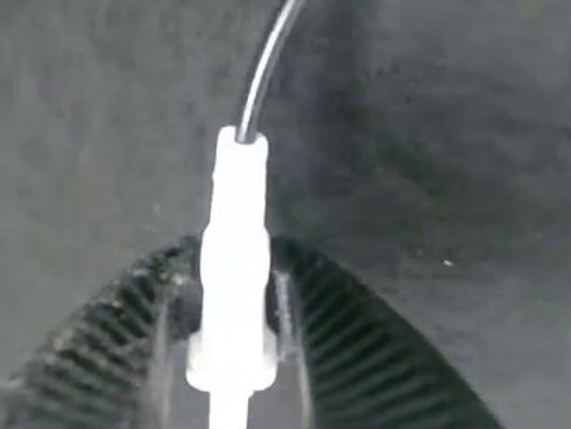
Less than 21 centimetres between the lens and the spot at (213, 0)? Return a boolean.
=> True
How much distance separates the camera from the spot at (319, 51)?
=> 11 centimetres
Camera-to-spot at (159, 262) range?
=> 12 centimetres
